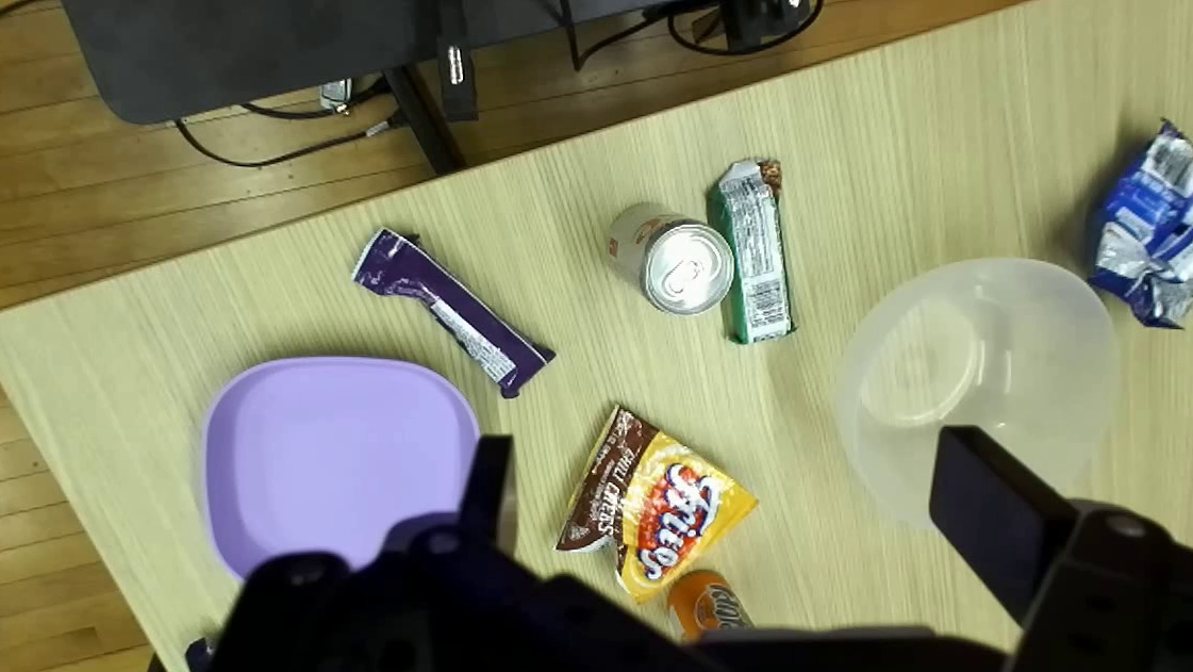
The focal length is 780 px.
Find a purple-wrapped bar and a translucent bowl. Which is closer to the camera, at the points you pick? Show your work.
Purple-wrapped bar: at (395, 269), depth ≈ 50.4 cm
Translucent bowl: at (981, 349), depth ≈ 61.9 cm
Compare the depths: 50.4 < 61.9
Closer to the camera: purple-wrapped bar
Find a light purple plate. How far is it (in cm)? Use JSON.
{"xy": [338, 432], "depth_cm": 55.1}
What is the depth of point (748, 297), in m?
0.547
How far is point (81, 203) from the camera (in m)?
1.139
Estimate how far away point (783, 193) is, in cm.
55.3
